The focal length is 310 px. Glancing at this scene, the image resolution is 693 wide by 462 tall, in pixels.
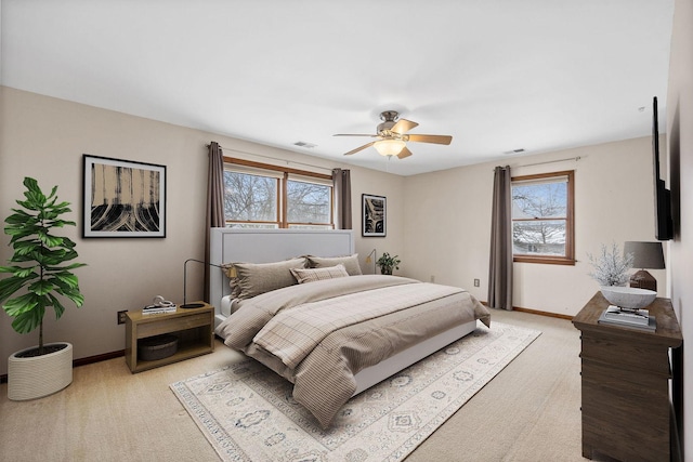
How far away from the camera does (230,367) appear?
9.55 ft

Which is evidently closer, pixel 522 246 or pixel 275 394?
pixel 275 394

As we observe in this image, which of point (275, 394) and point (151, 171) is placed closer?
point (275, 394)

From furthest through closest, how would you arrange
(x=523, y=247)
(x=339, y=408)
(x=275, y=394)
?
(x=523, y=247), (x=275, y=394), (x=339, y=408)

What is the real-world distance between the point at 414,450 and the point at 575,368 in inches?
81.8

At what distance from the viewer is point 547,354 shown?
3.25 m

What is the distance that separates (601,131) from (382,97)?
2915mm

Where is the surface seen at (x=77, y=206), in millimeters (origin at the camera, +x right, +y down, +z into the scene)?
(-2583, -239, 2947)

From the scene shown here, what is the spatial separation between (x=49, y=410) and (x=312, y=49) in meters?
3.17

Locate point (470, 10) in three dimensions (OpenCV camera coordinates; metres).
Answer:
(0.70, -1.25, 1.73)

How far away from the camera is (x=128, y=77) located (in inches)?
97.7

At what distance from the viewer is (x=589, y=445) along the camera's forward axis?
5.60ft

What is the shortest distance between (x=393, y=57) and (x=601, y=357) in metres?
2.27

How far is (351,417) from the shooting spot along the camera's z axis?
2123mm

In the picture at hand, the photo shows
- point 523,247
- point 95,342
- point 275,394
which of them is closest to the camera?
point 275,394

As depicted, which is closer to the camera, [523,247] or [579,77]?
[579,77]

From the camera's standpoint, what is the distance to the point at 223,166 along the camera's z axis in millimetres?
3928

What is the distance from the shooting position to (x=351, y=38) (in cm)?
200

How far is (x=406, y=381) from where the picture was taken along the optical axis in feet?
8.60

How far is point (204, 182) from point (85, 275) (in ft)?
5.01

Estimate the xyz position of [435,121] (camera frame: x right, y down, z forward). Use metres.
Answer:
(1.00, -1.22, 3.43)

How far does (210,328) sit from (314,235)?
75.7 inches

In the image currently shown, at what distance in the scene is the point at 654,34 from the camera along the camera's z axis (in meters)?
1.92
